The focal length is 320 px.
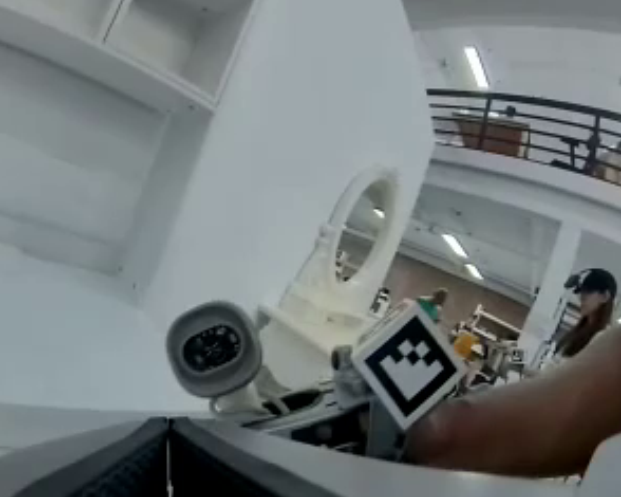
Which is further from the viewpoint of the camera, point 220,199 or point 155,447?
point 220,199

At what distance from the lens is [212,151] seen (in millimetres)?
967

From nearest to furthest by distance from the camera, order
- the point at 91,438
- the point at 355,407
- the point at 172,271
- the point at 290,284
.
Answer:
the point at 91,438
the point at 355,407
the point at 172,271
the point at 290,284

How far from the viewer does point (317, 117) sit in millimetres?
1301

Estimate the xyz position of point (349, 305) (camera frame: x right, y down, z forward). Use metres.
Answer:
(0.215, 0.304, 1.813)

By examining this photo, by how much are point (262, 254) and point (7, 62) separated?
108.1cm

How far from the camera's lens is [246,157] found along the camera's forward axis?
1.082 m

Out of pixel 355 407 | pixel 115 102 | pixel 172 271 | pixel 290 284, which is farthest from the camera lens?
pixel 290 284

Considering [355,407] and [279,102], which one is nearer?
[355,407]

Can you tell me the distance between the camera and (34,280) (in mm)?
495

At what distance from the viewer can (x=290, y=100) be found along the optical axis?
116.1 centimetres

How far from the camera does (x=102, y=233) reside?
76.2 centimetres

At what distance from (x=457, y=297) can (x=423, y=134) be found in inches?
214.75

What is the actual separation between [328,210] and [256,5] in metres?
0.963

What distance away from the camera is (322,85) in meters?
1.267

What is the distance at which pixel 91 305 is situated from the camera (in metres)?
0.555

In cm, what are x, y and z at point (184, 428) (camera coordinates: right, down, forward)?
(-3.6, 5.8, 8.8)

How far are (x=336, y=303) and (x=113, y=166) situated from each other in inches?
49.91

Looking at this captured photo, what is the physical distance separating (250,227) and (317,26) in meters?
0.825

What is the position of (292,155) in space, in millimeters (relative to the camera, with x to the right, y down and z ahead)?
(-57, -358, 1254)

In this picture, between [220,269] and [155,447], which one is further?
[220,269]

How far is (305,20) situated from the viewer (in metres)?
1.110

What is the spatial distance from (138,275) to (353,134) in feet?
3.833
